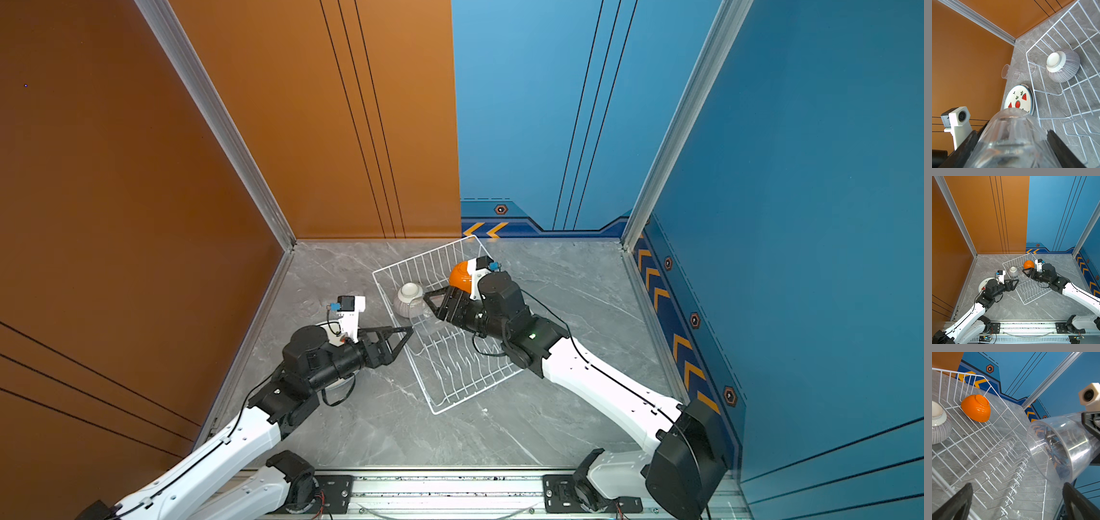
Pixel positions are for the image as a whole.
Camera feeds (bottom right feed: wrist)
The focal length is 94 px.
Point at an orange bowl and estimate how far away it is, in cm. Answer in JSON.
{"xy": [976, 408], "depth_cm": 34.7}
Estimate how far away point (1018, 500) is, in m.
0.347
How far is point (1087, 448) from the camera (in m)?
0.106
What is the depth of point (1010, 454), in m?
0.445
